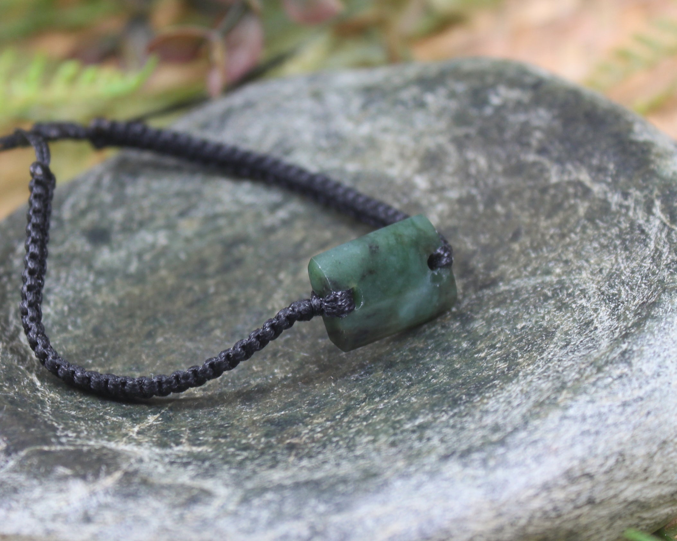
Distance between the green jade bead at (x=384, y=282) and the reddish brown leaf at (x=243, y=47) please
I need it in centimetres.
About 11.3 centimetres

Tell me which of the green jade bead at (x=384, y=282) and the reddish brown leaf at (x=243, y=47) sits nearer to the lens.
The green jade bead

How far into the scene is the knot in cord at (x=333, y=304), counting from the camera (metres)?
About 0.170 metres

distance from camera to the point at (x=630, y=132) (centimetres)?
About 19.1 centimetres

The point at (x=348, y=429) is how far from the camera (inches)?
About 6.3 inches

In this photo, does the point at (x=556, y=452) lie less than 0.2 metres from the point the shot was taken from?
Yep

